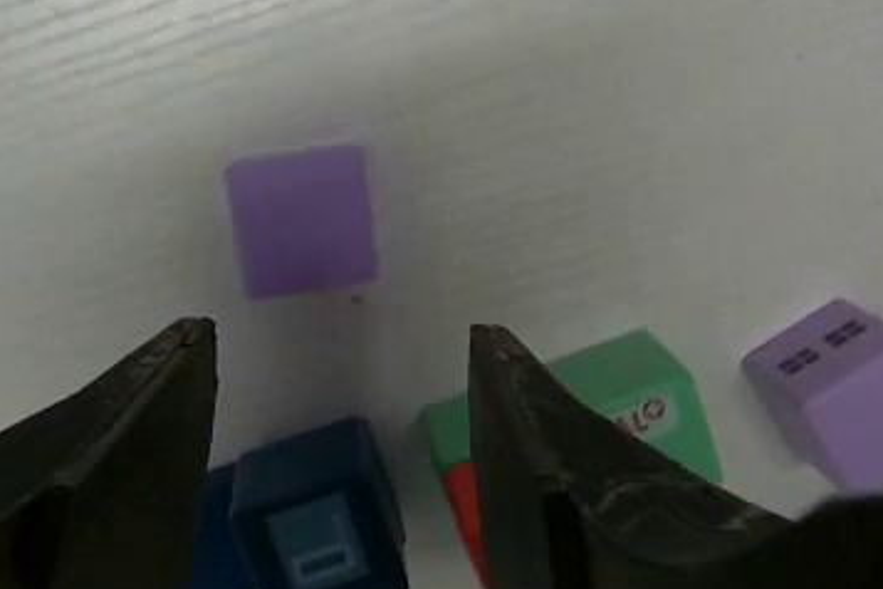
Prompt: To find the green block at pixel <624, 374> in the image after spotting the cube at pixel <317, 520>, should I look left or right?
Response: right

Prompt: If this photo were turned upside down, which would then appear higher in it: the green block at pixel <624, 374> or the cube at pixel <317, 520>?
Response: the cube

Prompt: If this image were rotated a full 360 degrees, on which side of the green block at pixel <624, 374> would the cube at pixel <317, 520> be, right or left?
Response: left

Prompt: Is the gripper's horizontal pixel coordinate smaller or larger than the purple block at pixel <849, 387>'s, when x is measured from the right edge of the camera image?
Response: larger

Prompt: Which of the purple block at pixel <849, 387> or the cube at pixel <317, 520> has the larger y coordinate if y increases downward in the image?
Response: the cube

